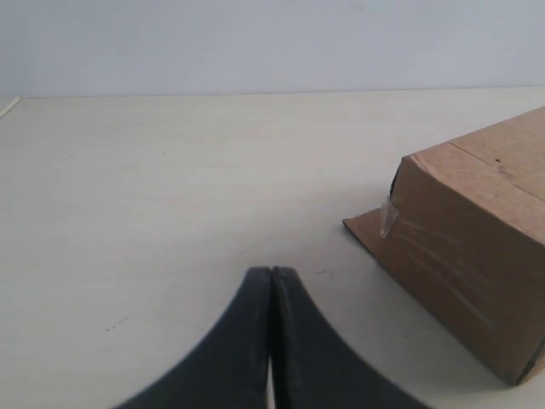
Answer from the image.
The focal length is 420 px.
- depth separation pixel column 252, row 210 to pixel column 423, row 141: 0.12 m
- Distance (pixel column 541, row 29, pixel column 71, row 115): 0.70 m
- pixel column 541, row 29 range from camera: 0.63 m
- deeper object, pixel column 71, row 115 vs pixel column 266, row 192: pixel column 71, row 115
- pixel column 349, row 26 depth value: 0.61 m
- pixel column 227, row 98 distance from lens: 0.65 m
